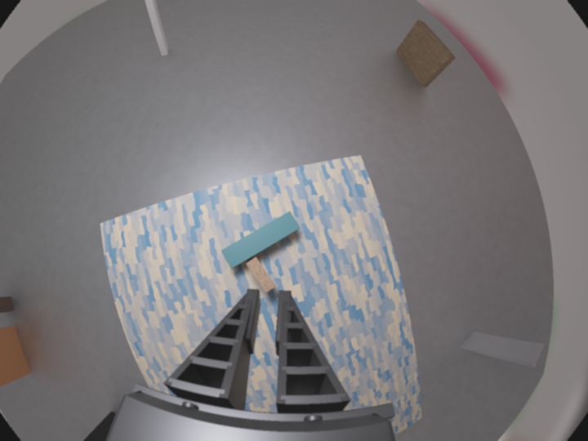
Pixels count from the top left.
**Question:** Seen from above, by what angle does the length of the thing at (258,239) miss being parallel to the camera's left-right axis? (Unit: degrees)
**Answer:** 32

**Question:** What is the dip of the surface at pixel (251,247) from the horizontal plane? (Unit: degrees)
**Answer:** 0

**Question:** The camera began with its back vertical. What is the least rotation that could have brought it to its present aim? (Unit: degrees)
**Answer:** 75

